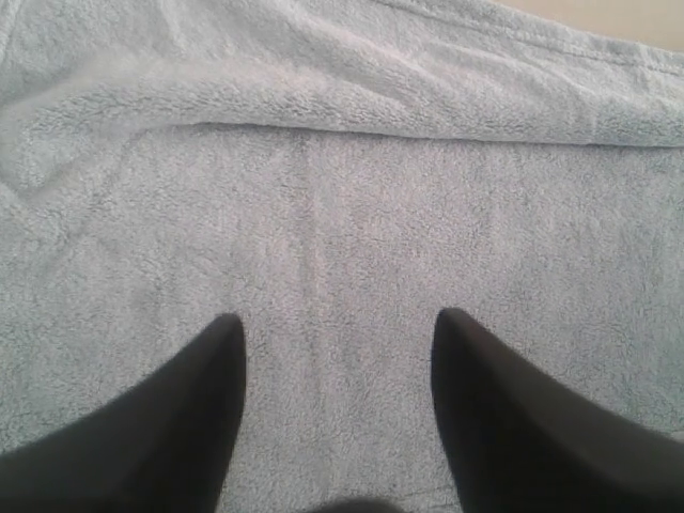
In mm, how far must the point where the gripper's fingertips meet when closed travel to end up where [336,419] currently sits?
116

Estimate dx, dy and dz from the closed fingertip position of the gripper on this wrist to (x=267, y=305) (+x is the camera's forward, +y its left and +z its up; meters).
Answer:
(0.112, 0.034, 0.000)

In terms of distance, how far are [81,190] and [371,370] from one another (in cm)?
14.8

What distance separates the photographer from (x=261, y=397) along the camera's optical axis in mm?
221

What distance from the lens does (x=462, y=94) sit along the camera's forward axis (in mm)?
281

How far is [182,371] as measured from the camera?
0.087m

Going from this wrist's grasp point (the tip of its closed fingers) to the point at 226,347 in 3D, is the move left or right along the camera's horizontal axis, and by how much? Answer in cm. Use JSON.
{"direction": "left", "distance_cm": 2.3}

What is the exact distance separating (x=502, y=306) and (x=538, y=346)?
2.5 cm

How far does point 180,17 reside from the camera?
0.264 meters

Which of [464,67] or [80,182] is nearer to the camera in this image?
[80,182]

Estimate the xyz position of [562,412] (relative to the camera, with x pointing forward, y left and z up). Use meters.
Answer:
(0.074, -0.031, -0.025)

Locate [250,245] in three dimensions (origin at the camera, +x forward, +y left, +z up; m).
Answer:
(0.238, 0.040, -0.006)

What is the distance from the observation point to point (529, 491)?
7.0 centimetres

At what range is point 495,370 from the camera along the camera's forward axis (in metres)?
0.088

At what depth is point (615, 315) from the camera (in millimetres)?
272

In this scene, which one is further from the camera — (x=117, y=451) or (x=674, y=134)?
(x=674, y=134)

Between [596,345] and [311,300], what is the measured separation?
0.146 m

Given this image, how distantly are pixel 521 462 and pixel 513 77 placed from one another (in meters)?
0.259

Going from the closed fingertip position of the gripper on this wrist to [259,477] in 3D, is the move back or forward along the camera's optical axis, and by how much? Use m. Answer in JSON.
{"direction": "forward", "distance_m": 0.093}

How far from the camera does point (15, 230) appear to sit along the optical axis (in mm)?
216

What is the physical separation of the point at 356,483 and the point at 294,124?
16.4 cm

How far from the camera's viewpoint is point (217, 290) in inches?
9.01

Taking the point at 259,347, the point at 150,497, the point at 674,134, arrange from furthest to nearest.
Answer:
1. the point at 674,134
2. the point at 259,347
3. the point at 150,497

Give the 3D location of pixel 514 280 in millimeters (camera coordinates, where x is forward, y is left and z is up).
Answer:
(264, -87, -24)

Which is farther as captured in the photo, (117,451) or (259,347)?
(259,347)

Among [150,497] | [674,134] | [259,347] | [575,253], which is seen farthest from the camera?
[674,134]

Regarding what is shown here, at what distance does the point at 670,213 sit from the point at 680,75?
0.098 m
